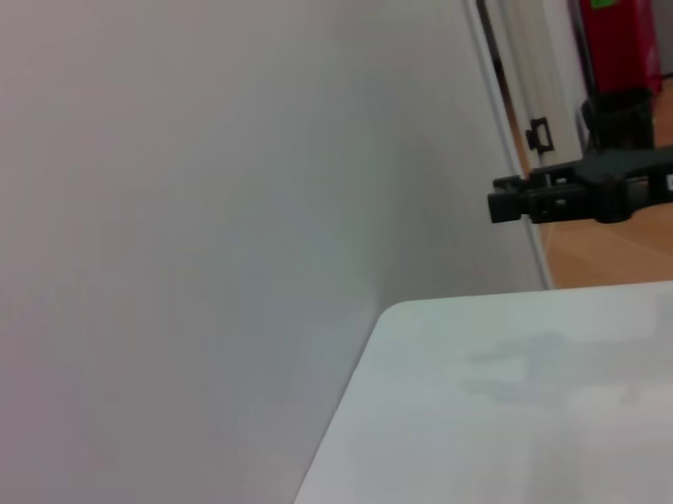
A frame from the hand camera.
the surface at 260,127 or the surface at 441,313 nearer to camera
The surface at 260,127
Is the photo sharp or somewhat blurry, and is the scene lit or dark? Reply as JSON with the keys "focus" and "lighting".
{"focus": "somewhat blurry", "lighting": "lit"}
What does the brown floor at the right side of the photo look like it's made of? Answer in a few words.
Wood or wood-look flooring
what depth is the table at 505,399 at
516 mm
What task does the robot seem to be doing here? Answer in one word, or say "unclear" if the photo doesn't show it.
Unclear
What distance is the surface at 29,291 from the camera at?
334 mm
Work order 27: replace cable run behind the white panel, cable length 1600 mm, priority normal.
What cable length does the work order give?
1600 mm
